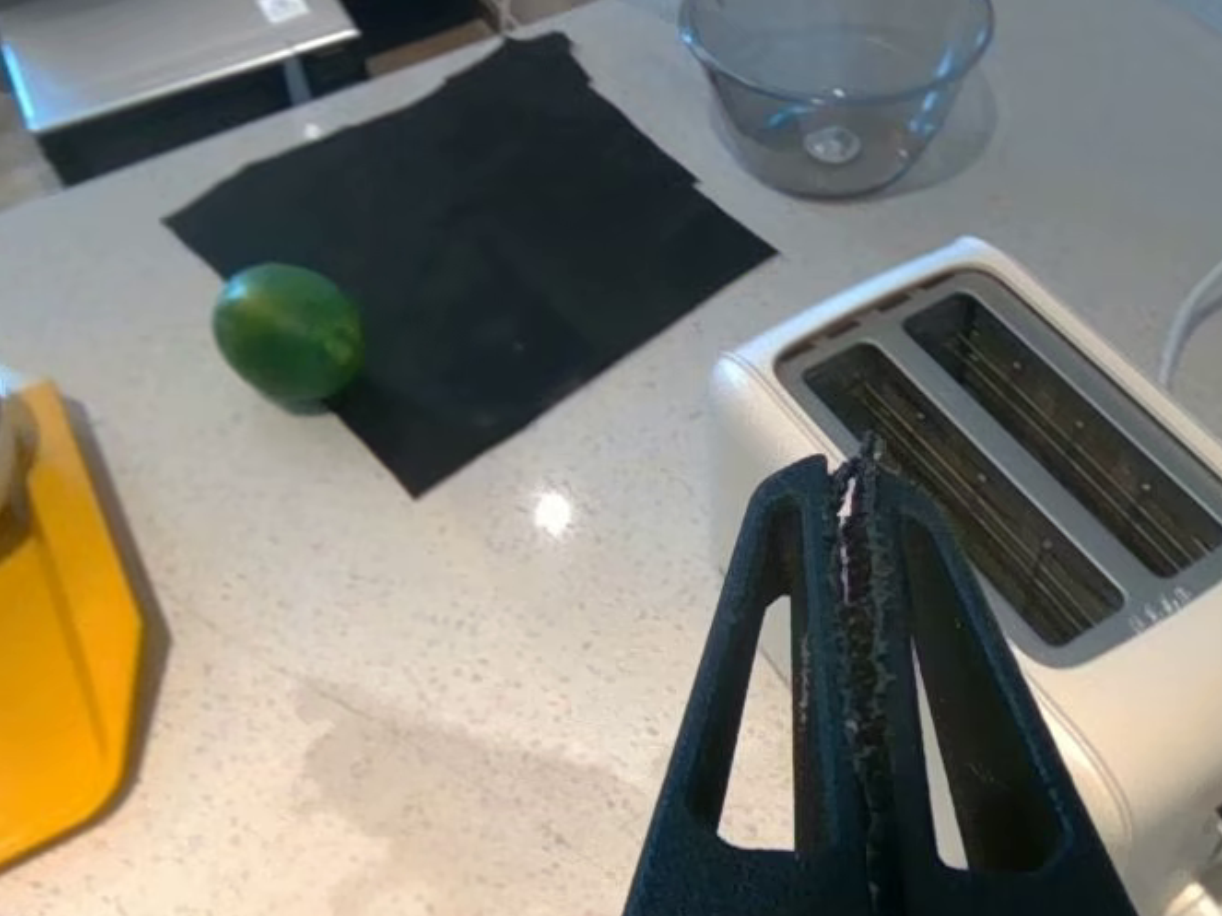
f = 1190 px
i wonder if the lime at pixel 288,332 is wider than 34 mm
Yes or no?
yes

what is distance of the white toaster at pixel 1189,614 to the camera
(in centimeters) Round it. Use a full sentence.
From the lens, the white toaster at pixel 1189,614 is about 35 cm away.

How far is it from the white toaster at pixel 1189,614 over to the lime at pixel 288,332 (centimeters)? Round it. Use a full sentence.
The segment joining the white toaster at pixel 1189,614 and the lime at pixel 288,332 has a length of 43 cm.

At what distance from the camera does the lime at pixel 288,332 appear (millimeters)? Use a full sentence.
The z-distance from the camera to the lime at pixel 288,332 is 574 mm.

